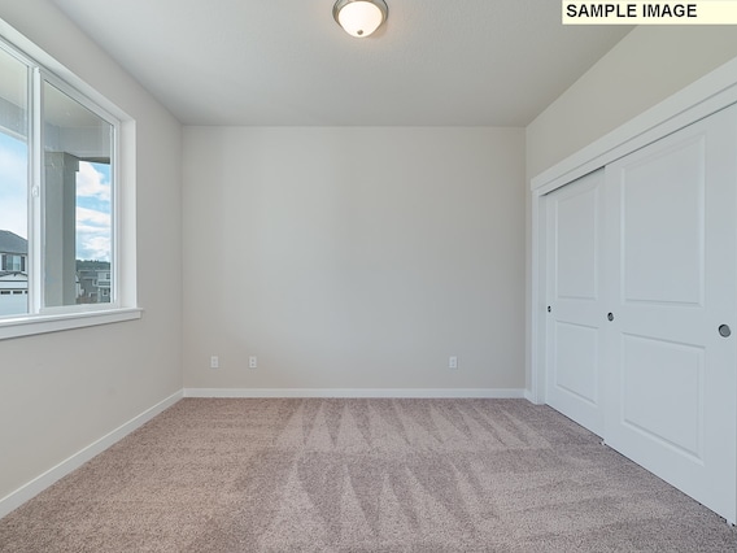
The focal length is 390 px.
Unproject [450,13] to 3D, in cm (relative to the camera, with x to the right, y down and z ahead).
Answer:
(47, -152, 229)

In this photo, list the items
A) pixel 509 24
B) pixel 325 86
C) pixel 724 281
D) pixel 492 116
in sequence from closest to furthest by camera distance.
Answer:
pixel 724 281 → pixel 509 24 → pixel 325 86 → pixel 492 116

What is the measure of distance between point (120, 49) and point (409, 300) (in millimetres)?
3009

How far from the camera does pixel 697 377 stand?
2.10 metres

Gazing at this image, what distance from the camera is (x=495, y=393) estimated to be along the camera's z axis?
12.7 ft

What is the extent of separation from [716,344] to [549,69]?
81.8 inches

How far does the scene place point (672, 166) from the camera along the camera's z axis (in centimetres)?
224

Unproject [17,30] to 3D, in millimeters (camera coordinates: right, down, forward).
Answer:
(-1797, -1258, 1911)

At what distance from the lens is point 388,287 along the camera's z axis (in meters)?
3.85

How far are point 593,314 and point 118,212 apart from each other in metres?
3.66

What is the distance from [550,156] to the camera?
346 centimetres

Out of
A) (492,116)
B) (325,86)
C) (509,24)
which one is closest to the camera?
(509,24)

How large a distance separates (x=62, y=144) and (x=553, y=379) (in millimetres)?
4125

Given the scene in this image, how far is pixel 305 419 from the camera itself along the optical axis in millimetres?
3158

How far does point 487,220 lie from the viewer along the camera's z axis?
153 inches

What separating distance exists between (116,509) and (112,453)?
0.71 m

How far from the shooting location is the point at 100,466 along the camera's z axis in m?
2.32

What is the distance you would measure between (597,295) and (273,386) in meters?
2.89

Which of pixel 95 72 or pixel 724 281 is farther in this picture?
pixel 95 72

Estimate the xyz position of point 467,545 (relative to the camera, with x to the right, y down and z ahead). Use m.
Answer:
(0.43, 1.17, 1.72)

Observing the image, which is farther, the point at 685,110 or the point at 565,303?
the point at 565,303

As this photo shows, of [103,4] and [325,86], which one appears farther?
[325,86]

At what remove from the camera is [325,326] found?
150 inches
